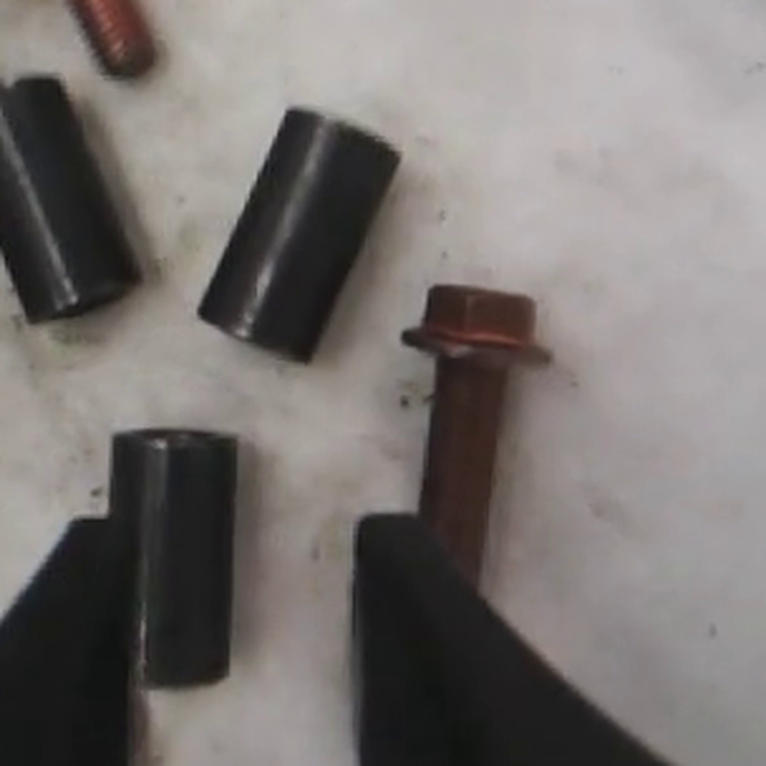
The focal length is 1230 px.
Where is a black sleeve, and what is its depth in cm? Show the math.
Position in the image: (172, 553)
Endpoints: (173, 429), (173, 689)
Size in the image = 689 - 429 = 260 px
Real size: about 3.4 cm
Distance = focal length * real size / size in the image = 1230 * 3.4 / 260 = 16.1 cm
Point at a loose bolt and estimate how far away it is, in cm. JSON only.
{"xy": [469, 406], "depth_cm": 16.9}
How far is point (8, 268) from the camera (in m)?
0.174
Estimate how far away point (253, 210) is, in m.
0.170
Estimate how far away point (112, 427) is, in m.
0.183
